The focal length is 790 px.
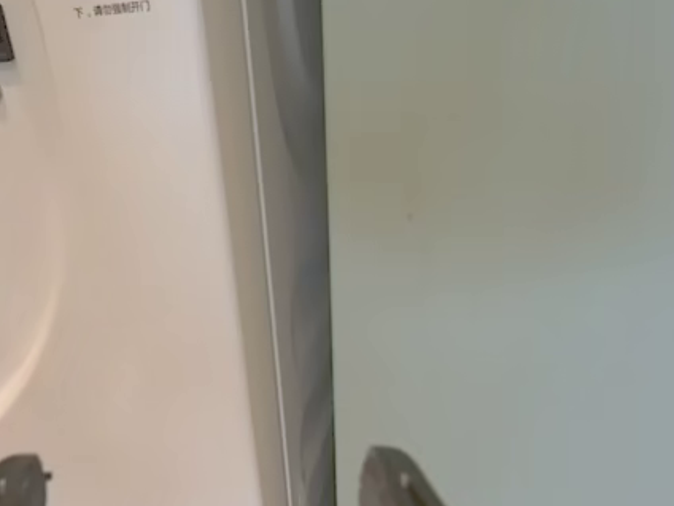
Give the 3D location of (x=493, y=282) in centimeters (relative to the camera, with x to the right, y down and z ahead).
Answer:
(6.1, 1.3, 32.6)

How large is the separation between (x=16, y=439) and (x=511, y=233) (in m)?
0.271

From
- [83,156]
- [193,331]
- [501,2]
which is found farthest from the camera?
[193,331]

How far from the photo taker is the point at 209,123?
30.0 cm

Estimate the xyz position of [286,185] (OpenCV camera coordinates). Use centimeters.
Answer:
(-2.1, -2.6, 32.7)

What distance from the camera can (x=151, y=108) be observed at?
0.298 meters

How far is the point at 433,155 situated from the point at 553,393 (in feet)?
0.394

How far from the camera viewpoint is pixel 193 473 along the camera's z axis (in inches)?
15.30

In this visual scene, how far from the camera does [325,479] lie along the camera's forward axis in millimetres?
423

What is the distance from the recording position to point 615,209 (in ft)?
1.009

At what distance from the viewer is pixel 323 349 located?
373 mm

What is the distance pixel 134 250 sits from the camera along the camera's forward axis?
1.077ft

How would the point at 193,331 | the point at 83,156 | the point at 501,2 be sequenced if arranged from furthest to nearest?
the point at 193,331 → the point at 83,156 → the point at 501,2

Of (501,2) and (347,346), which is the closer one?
(501,2)

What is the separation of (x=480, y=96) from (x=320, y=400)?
170mm

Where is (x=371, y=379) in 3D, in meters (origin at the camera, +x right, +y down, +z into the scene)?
(0.015, 0.058, 0.353)

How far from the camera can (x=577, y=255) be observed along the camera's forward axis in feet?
1.040

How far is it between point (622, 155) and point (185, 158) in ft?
0.516

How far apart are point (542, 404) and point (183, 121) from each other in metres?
0.194

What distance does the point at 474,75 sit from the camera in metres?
0.290

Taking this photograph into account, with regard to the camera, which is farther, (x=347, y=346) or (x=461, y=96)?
(x=347, y=346)

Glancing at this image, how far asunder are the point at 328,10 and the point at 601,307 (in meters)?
0.156
